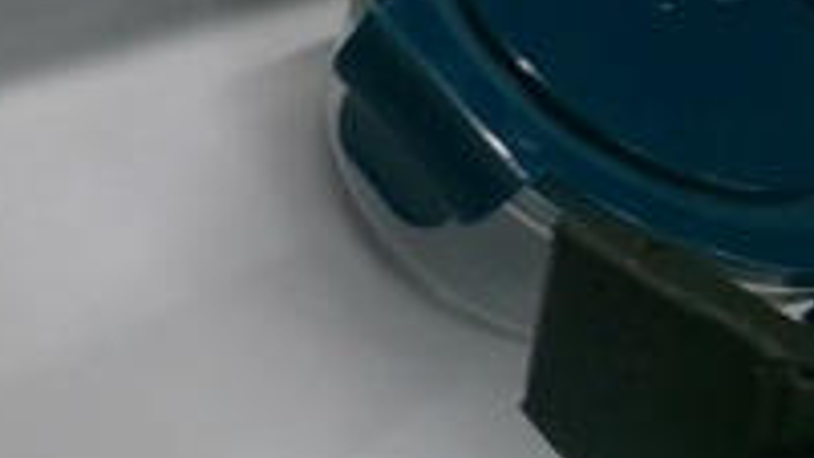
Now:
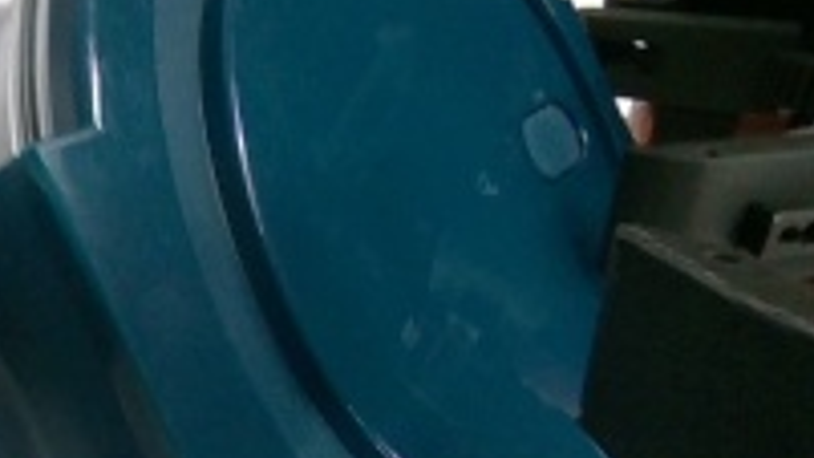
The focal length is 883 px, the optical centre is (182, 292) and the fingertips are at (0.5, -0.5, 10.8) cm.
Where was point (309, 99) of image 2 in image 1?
out of view
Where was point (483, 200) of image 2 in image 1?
[663, 11]
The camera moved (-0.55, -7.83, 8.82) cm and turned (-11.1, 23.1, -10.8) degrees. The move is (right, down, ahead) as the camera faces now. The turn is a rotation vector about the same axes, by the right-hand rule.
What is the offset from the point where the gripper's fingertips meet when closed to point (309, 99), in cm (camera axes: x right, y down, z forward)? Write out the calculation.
Match in image 1: out of view, so can't triangulate
Depth ≈ 11.1 cm
Right of the camera = (x - centre x) × depth / focal length = (309 - 182) × 11.1 / 883 = 1.6 cm
Down from the camera = (y - centre y) × depth / focal length = (99 - 292) × 11.1 / 883 = -2.4 cm
From the fingertips = (right, down, depth) - fingertips = (1.6, -2.4, 11.1) - (0.5, -0.5, 10.8) = (1.1, -1.9, 0.3) cm
Between the fingers? maybe
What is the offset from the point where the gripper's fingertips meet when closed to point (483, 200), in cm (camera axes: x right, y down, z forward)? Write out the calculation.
Match in image 1: (663, 11)
Lens distortion: small
With the camera's turn undone = (663, 11) rotated by (11.1, -23.1, 10.8) degrees = (340, -80)
Shift in y = -80 - 200 = -280 px
Pixels from centre = -80 - 292 = -372 px
Depth = (focal length × move down - pixels from centre × move ahead) / shift = (883 × (-7.83) - (-372) × 8.82) / (-280) = (-6913.89 - (-3281.04)) / (-280) = -3632.85 / (-280) = 13.0 cm
Right of the camera = (x - centre x) × depth / focal length = (483 - 182) × 13.0 / 883 = 4.4 cm
Down from the camera = (y - centre y) × depth / focal length = (200 - 292) × 13.0 / 883 = -1.4 cm
From the fingertips = (right, down, depth) - fingertips = (4.4, -1.4, 13.0) - (0.5, -0.5, 10.8) = (3.9, -0.9, 2.2) cm
Between the fingers? no
